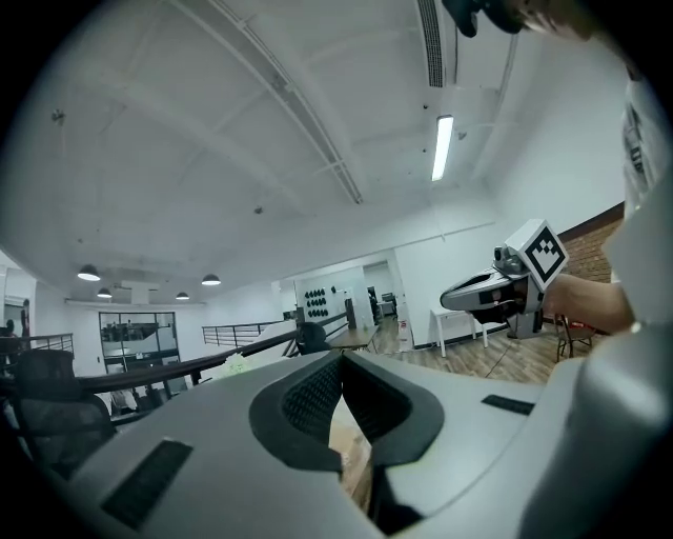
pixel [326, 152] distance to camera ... 2.21 meters
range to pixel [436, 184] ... 2.99 meters
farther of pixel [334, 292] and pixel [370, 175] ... pixel [334, 292]
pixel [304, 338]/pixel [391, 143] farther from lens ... pixel [391, 143]
